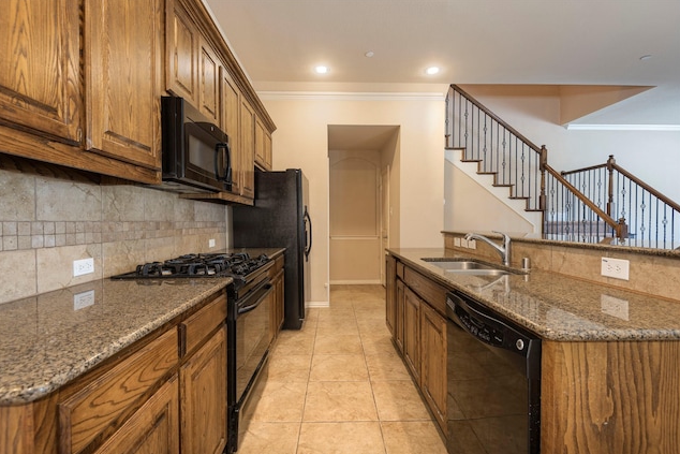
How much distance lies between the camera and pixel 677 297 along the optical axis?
1.05 metres

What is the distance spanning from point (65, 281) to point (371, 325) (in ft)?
9.25

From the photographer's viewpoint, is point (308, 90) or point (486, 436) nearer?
point (486, 436)

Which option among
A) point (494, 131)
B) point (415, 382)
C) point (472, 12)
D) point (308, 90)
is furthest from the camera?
point (494, 131)

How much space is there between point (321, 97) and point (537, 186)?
432cm

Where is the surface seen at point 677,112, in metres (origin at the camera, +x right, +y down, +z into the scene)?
(5.62, -1.91, 5.03)

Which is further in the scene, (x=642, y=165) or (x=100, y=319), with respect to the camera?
(x=642, y=165)

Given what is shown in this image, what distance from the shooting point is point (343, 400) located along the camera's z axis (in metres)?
2.04

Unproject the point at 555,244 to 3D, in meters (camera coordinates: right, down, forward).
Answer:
(1.17, 0.09, 1.64)

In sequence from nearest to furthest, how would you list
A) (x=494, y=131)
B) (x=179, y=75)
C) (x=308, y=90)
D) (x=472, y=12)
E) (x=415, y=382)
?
(x=179, y=75) < (x=415, y=382) < (x=472, y=12) < (x=308, y=90) < (x=494, y=131)

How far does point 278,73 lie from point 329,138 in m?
1.37

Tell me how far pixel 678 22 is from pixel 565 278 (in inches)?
121

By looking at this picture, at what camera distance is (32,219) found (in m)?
1.16

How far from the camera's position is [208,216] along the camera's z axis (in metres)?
2.82

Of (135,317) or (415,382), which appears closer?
(135,317)

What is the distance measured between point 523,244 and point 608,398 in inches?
49.5

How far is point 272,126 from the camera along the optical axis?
3.74 metres

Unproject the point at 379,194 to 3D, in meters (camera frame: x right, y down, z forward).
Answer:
(0.73, -0.60, 5.65)

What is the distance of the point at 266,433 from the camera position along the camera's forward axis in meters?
1.75

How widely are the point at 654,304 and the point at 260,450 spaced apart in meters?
1.87

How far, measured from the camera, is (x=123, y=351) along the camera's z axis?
786mm

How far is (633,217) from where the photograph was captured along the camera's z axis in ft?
18.7

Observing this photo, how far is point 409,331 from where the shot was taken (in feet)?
7.29
